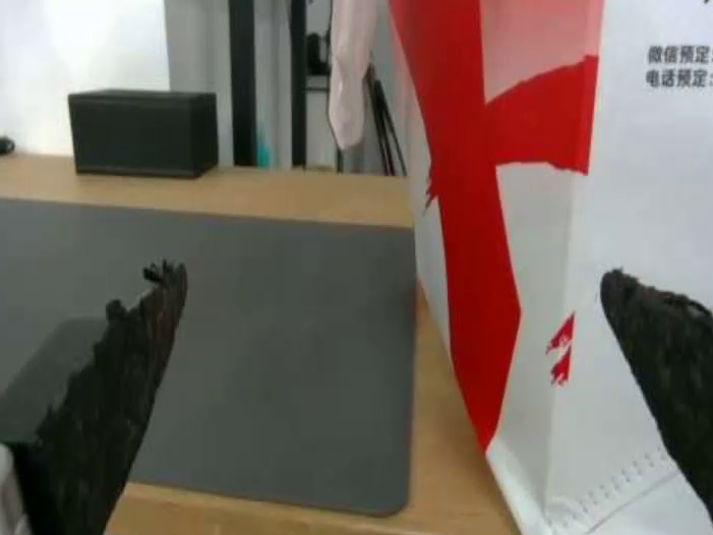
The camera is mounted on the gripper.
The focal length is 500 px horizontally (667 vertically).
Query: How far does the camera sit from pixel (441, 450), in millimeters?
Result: 305
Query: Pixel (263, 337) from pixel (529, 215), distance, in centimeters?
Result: 25
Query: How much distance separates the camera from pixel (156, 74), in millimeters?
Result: 907
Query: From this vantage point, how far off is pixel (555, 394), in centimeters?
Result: 22
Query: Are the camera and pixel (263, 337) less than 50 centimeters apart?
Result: Yes
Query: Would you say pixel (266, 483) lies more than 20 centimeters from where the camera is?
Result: Yes
